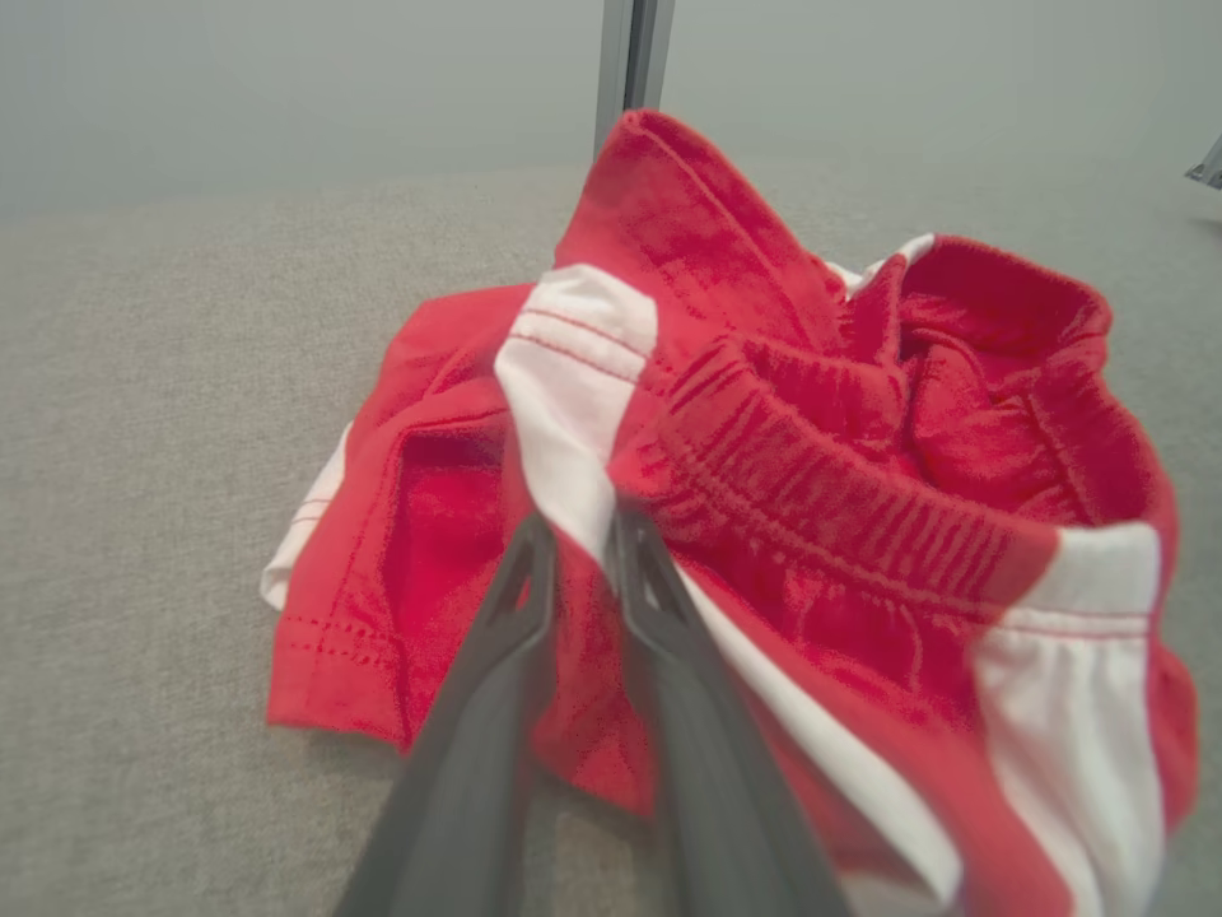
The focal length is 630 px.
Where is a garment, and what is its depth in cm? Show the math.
Pixel: (679, 326)
Opposite edges: (375, 388), (1161, 643)
Apparent size = sqrt((1161 - 375)^2 + (643 - 388)^2) = 826 px
Actual size: about 16.0 cm
Depth = focal length * actual size / apparent size = 630 * 16.0 / 826 = 12.2 cm
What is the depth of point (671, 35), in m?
0.58
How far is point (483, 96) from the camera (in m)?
0.54
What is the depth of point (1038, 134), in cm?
77.7
